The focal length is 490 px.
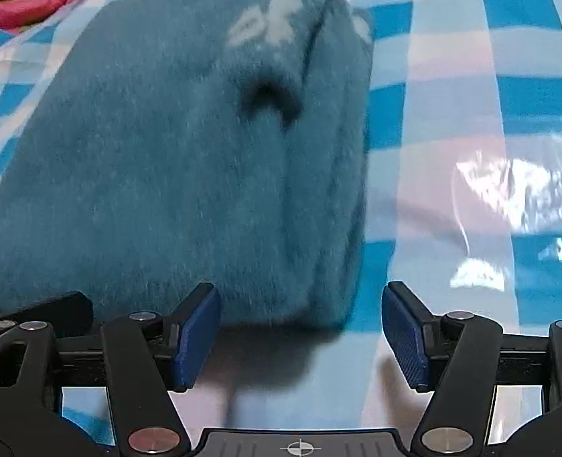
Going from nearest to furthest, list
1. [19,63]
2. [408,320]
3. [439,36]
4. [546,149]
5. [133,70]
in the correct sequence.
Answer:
[408,320] → [546,149] → [133,70] → [439,36] → [19,63]

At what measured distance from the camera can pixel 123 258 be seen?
0.19 metres

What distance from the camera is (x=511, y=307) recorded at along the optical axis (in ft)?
0.60

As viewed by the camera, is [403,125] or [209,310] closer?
[209,310]

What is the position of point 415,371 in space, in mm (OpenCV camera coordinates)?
(28, 31, 102)

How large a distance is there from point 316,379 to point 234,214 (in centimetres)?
7.1

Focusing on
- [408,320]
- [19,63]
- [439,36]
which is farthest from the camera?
[19,63]

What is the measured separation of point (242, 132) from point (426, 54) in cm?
16.8

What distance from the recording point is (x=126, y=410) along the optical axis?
6.7cm

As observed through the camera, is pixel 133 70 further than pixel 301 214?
Yes

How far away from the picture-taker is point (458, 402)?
0.222ft

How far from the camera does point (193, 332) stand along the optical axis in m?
0.11

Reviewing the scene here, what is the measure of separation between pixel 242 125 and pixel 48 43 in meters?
0.47

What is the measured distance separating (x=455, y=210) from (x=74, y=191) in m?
0.18

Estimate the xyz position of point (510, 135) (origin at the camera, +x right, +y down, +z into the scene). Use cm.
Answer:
(11.9, -4.6, 23.7)

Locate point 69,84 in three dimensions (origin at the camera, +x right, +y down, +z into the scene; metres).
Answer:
(-0.130, -0.085, 0.277)

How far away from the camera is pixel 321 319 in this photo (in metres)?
0.19

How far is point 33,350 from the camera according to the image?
0.253ft

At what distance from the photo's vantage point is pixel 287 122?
215 mm

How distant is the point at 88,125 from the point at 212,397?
0.505 ft

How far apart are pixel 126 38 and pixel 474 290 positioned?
9.72 inches

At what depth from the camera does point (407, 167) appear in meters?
0.25

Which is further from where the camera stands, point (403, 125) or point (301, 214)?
point (403, 125)
